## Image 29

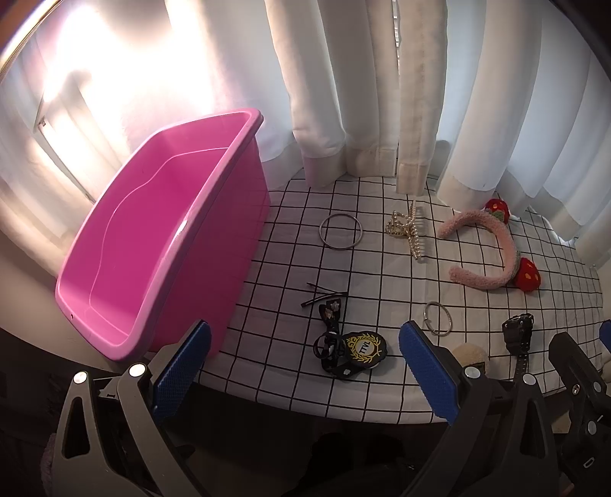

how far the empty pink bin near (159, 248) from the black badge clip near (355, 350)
Around 398mm, point to point.
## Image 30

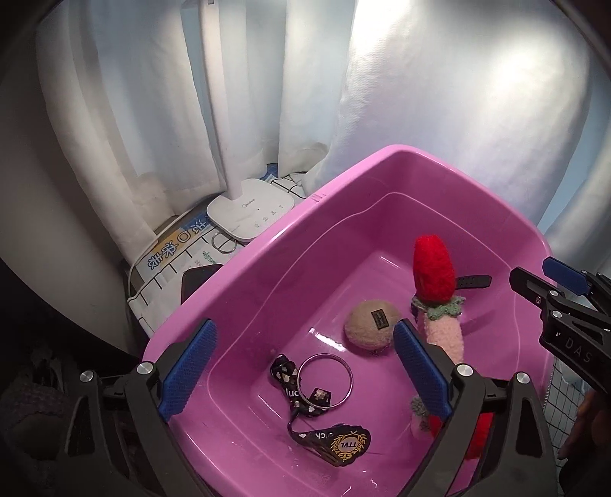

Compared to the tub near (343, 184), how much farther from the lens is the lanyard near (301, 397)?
Roughly 44mm.
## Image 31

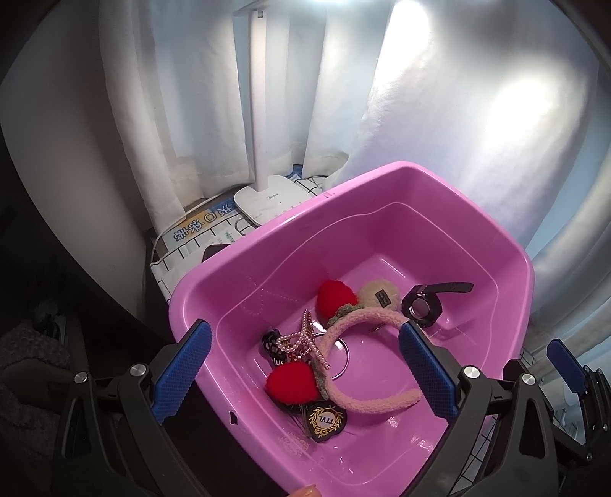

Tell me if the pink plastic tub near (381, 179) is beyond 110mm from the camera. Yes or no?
yes
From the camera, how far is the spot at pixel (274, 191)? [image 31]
The spot at pixel (274, 191) sits about 489mm away.
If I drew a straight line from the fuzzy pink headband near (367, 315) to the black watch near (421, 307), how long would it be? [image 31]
Looks like 105mm.
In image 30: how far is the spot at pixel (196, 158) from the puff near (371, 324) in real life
Just about 367mm.
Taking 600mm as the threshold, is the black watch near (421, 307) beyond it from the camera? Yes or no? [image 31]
no
